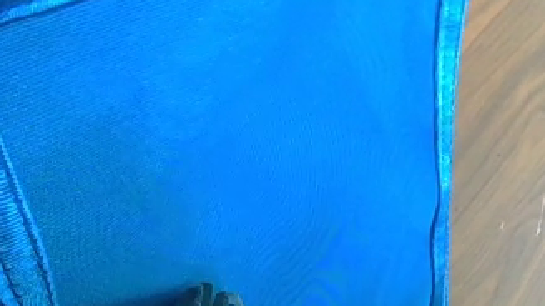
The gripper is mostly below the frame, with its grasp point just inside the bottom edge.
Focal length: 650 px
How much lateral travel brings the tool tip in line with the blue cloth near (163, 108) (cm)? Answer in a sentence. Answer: My estimate is 0.9 cm to the left.
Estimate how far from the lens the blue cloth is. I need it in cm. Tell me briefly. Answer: Close to 13.3 cm.
